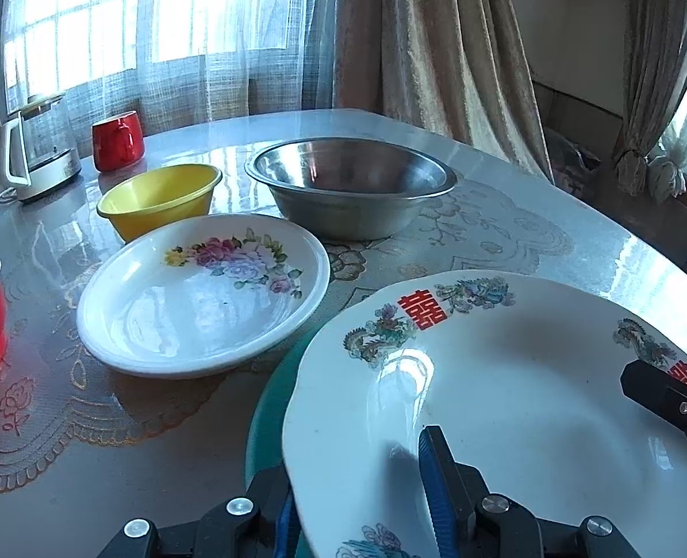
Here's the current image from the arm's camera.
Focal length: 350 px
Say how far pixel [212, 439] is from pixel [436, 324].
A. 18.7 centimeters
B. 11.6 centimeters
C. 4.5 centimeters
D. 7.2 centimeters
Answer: B
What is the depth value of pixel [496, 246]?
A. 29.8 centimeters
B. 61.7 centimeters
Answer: A
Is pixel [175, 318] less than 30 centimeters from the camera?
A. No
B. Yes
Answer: B
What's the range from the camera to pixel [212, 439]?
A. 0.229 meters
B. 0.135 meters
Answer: B
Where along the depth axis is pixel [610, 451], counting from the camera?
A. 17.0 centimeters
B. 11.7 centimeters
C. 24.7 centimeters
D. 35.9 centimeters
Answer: B
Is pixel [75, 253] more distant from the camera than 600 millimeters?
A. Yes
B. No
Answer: B
